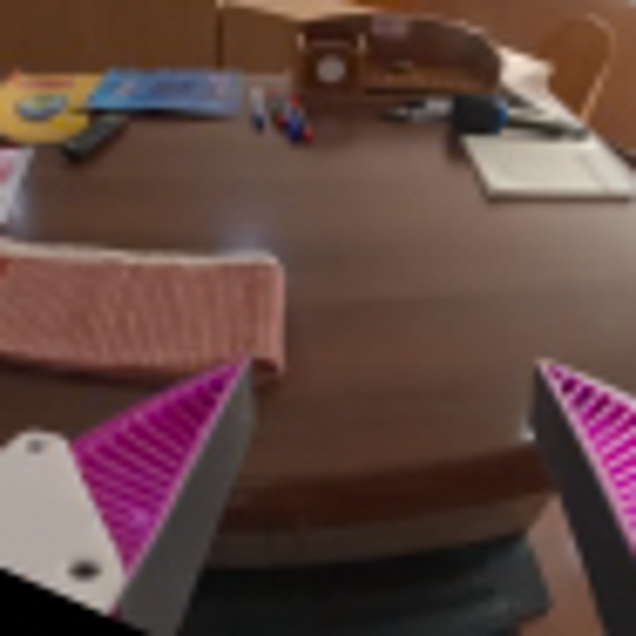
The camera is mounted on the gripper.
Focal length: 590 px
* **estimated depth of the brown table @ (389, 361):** 23.2 inches.
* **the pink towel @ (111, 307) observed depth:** 23.4 inches.
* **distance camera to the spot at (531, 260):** 28.2 inches.
